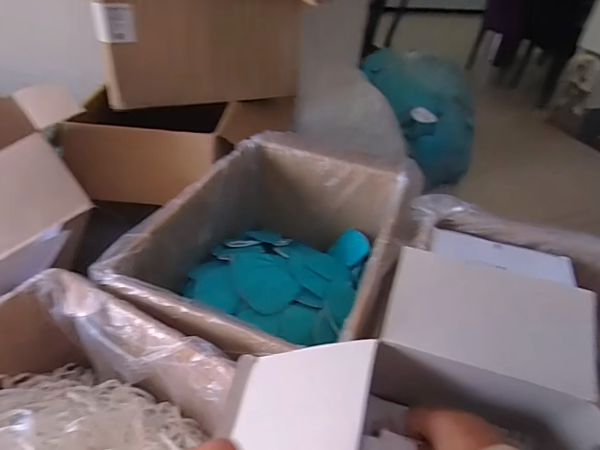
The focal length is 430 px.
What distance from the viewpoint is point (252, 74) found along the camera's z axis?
1.315 metres

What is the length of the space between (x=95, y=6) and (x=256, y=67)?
44.5cm

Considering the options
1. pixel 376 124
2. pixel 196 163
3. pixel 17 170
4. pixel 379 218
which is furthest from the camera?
pixel 376 124

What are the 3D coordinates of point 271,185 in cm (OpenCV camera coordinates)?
(-7.9, -10.8, 118.7)

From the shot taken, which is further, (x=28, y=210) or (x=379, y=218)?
(x=379, y=218)

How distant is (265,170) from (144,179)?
1.416 feet

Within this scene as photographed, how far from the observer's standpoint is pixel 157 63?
1.200m

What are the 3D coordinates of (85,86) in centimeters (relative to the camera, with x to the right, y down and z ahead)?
(-81.5, -52.8, 164.4)

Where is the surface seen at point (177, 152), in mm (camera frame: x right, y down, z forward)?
(-390, -229, 1374)

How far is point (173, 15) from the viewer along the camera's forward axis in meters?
1.125

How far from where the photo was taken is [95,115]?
120.1cm

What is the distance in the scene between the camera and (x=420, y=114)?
1.776m

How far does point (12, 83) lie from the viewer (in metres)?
1.562

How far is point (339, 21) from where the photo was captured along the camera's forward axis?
77.59 inches

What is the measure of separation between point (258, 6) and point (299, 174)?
0.472 metres

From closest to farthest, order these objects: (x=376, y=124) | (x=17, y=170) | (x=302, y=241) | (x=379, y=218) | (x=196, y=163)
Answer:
(x=17, y=170)
(x=379, y=218)
(x=302, y=241)
(x=196, y=163)
(x=376, y=124)

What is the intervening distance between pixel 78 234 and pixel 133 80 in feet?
1.583

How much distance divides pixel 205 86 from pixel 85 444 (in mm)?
996

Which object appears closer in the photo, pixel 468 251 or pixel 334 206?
pixel 468 251

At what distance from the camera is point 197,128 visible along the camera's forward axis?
1375 millimetres

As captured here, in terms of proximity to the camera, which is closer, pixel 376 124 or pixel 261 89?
pixel 261 89

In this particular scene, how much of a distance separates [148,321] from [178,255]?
0.821 feet

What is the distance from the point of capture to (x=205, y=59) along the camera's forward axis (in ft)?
4.035
